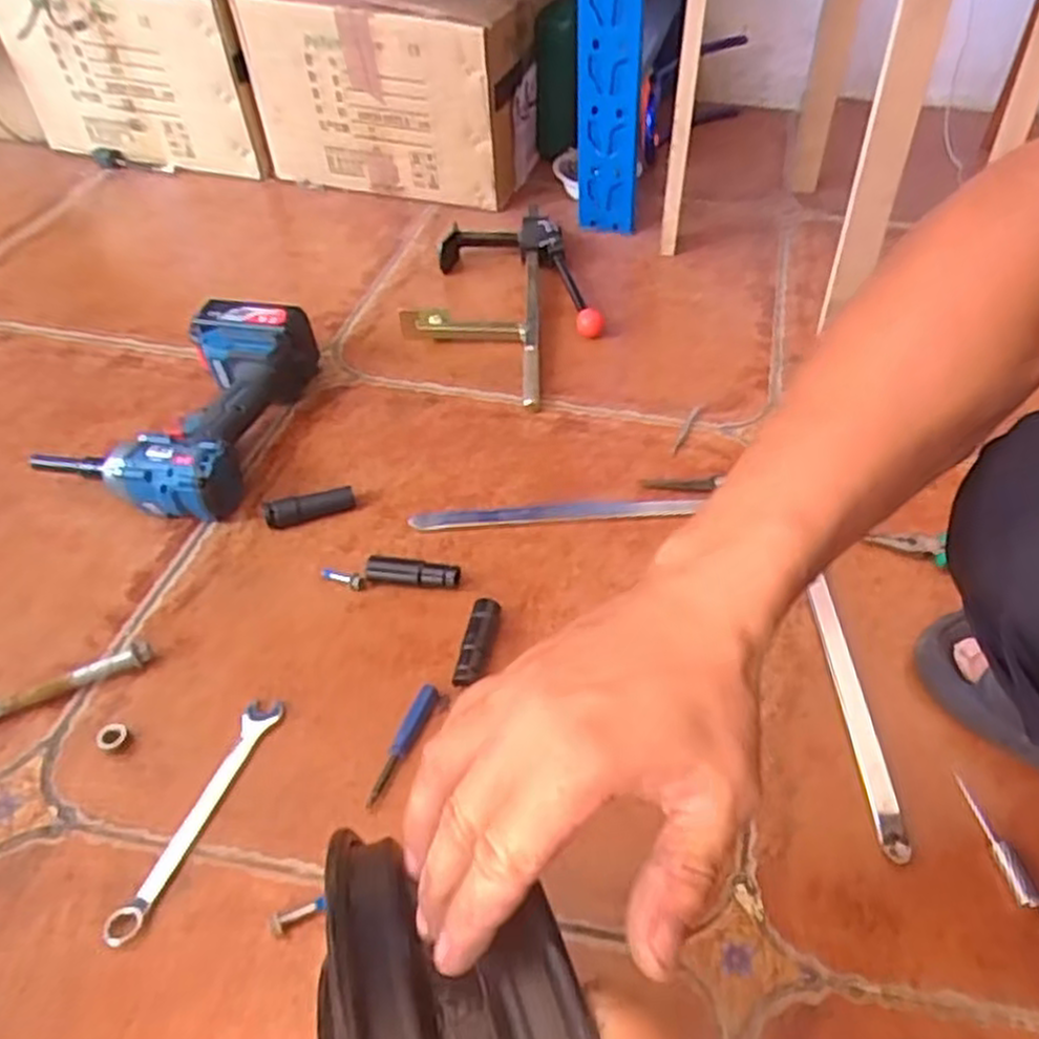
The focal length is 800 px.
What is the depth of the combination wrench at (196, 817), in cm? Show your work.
Edge pixels: (271, 704), (107, 946)
Actual span across the line of sight ≈ 19.9 cm
Span in pixels = √((271 − 107)² + (946 − 704)²) = 292 px
Distance from the camera = focal length × actual span / span in pixels = 800 × 19.9 / 292 = 54.5 cm
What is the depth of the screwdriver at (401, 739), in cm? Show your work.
Edge pixels: (435, 686), (367, 807)
Actual span across the line of sight ≈ 10.1 cm
Span in pixels = √((435 − 367)² + (807 − 686)²) = 139 px
Distance from the camera = focal length × actual span / span in pixels = 800 × 10.1 / 139 = 58.1 cm
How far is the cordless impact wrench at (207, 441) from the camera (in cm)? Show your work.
Edge pixels: (31, 464), (308, 318)
Actual span across the line of sight ≈ 30.8 cm
Span in pixels = √((308 − 31)² + (464 − 318)²) = 313 px
Distance from the camera = focal length × actual span / span in pixels = 800 × 30.8 / 313 = 78.7 cm
